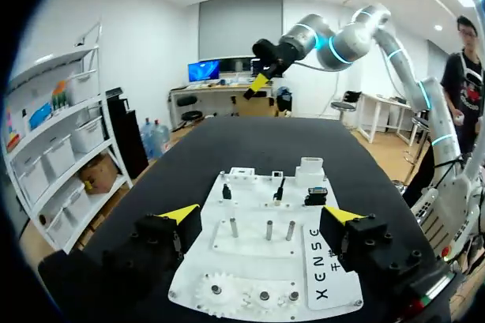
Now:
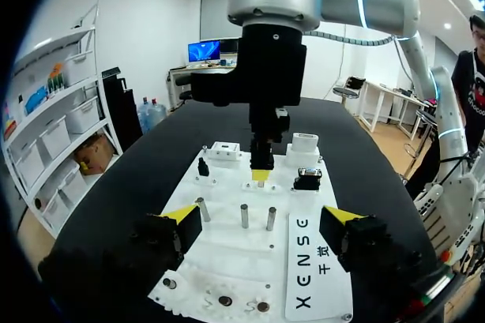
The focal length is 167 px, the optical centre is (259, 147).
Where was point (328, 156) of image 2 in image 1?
[330, 172]
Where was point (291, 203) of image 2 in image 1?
[304, 217]
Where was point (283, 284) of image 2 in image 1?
[304, 281]
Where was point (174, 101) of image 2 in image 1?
[175, 121]
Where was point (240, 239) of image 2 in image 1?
[266, 249]
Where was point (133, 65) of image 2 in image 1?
[135, 85]
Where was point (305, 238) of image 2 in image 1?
[317, 244]
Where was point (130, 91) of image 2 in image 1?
[133, 111]
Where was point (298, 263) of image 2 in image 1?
[314, 264]
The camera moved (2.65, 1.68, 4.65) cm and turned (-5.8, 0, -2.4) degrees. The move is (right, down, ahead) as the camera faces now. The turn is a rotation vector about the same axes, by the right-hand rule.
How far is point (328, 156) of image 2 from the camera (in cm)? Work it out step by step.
Same point in image 1: (330, 172)
Lens distortion: too large to triangulate
Depth by eye ≈ 34.1 cm
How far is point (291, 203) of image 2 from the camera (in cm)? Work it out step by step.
Same point in image 1: (304, 217)
Lens distortion: too large to triangulate
Depth by eye ≈ 22.8 cm
